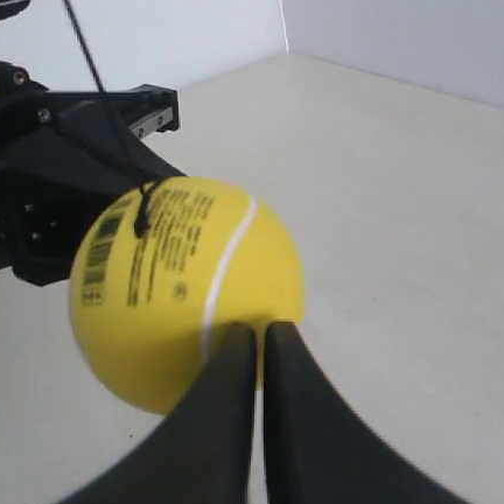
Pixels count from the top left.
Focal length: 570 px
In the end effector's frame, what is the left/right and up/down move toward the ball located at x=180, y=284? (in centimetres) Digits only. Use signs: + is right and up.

-1.6, 1.9

